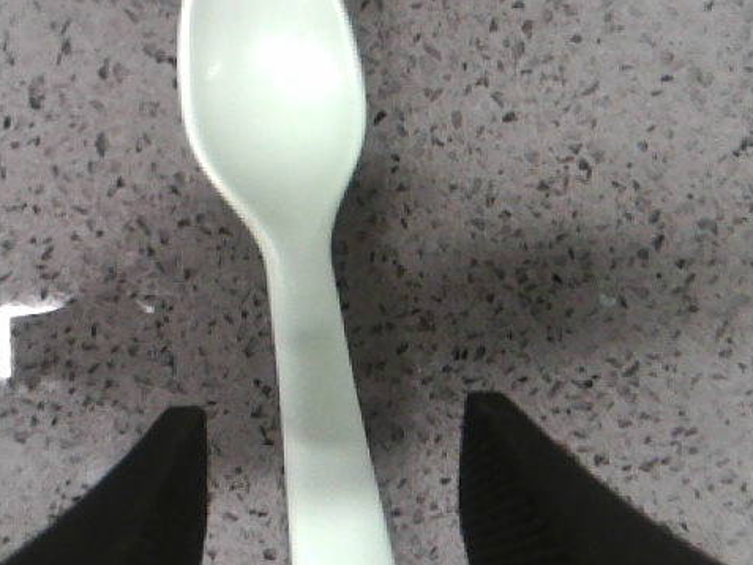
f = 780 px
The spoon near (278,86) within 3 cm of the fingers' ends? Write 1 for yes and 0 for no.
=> 0
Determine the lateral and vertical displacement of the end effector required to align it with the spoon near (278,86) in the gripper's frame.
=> left by 0.9 cm and up by 5.0 cm
